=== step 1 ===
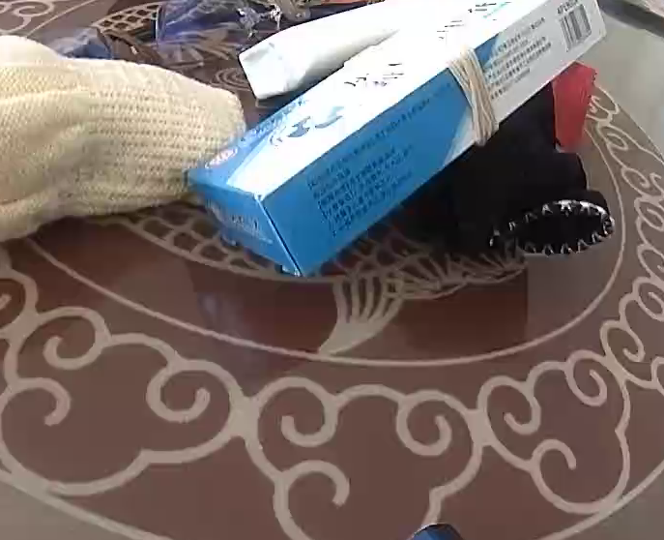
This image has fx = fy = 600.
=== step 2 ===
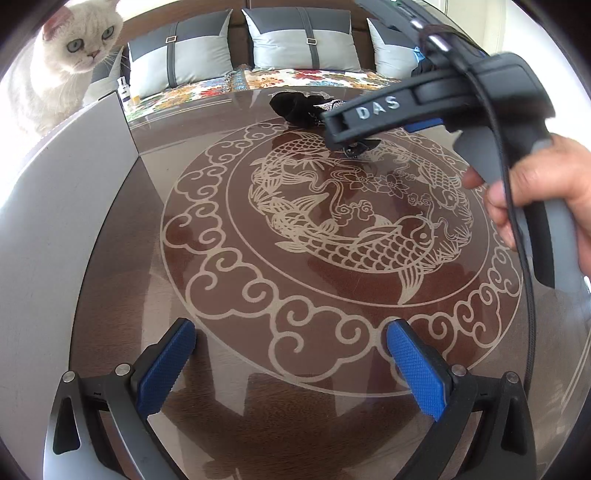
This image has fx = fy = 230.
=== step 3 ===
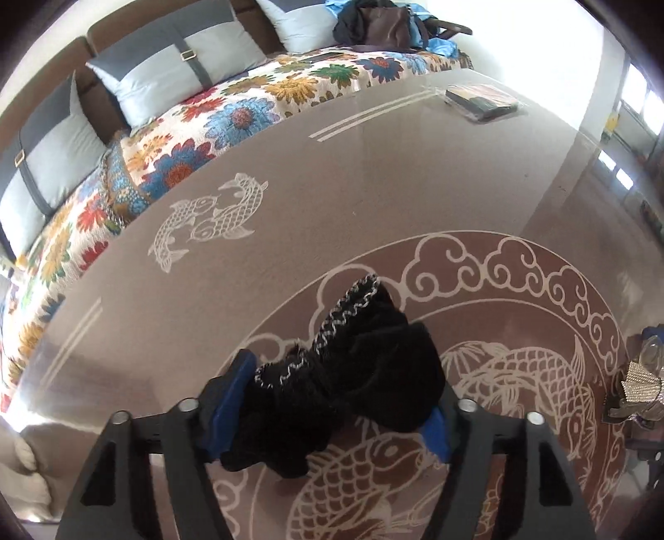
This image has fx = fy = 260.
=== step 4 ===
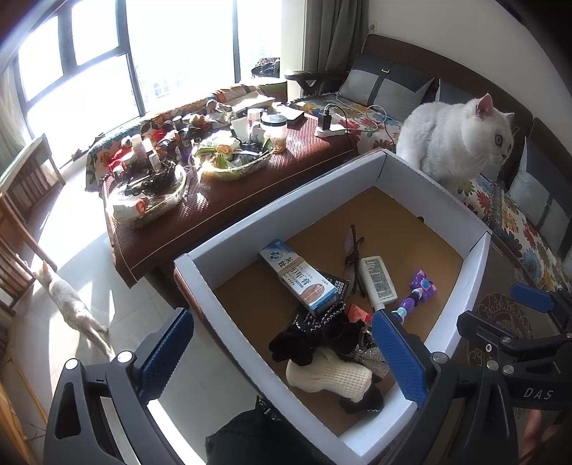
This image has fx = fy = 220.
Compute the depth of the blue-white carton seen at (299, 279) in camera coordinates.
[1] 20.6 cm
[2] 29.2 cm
[2]
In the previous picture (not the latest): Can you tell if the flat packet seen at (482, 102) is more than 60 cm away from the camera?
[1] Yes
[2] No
[2]
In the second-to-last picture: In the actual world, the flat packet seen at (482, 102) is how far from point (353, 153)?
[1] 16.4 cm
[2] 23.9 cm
[2]
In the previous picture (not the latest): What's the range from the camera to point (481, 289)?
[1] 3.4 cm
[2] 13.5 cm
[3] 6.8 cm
[2]
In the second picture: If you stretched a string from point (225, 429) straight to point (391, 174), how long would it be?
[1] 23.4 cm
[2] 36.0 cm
[1]
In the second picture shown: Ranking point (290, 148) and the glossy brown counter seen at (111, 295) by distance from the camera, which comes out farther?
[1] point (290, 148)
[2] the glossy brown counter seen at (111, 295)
[1]
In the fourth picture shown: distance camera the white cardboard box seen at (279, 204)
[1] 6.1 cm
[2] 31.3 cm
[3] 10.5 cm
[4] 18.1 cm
[2]
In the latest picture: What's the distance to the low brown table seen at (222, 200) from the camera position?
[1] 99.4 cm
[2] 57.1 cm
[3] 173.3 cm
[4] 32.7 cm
[2]
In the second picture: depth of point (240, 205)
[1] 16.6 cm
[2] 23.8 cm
[1]
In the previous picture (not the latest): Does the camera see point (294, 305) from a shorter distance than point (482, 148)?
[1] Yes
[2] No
[1]
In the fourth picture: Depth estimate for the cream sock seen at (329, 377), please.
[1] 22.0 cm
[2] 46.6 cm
[1]
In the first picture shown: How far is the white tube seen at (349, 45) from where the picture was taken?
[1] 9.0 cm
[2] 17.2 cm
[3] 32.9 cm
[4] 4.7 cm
[2]
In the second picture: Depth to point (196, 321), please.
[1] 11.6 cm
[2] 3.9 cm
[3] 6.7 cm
[1]
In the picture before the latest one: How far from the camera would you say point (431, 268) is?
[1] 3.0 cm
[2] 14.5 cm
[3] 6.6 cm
[2]
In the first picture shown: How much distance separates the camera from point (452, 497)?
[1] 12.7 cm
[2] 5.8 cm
[1]
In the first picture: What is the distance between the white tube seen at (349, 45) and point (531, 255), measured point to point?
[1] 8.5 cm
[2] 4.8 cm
[1]
